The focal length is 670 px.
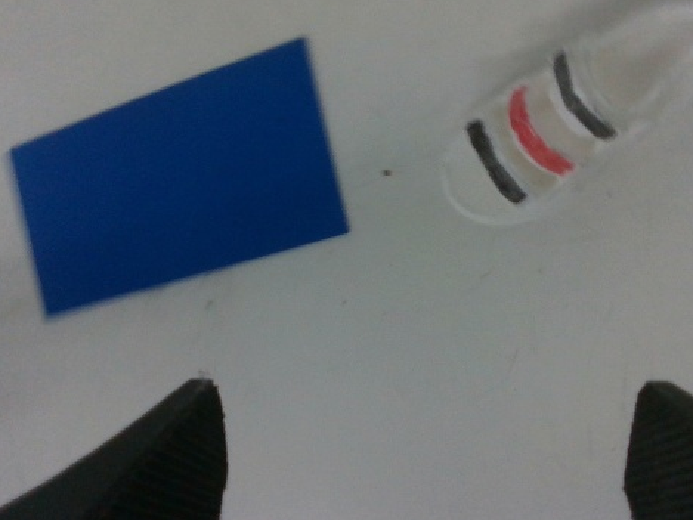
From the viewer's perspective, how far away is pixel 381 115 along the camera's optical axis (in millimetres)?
319

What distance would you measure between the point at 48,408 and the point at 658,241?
0.34 meters

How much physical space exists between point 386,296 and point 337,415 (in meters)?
0.07

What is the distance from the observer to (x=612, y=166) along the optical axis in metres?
0.28

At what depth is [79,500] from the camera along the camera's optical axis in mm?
79

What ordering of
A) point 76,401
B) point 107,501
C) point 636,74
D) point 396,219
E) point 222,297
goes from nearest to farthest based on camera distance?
point 107,501, point 636,74, point 396,219, point 222,297, point 76,401

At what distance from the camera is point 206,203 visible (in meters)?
0.36

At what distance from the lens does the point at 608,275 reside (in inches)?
11.28

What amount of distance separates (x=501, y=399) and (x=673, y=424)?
0.694 feet

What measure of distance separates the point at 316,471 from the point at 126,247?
6.33 inches

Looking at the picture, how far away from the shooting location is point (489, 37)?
0.30 meters

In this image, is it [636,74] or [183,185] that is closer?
[636,74]

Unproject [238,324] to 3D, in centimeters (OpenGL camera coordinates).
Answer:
(-5.6, -3.4, -35.3)

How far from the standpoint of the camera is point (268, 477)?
0.35 m

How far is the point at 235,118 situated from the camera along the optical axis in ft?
1.14

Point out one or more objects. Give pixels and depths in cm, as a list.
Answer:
- shoe [581, 113]: 24.3 cm
- mat [181, 173]: 36.2 cm

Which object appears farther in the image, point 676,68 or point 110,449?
point 676,68

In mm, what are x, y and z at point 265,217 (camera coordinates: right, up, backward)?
(-41, 22, -344)
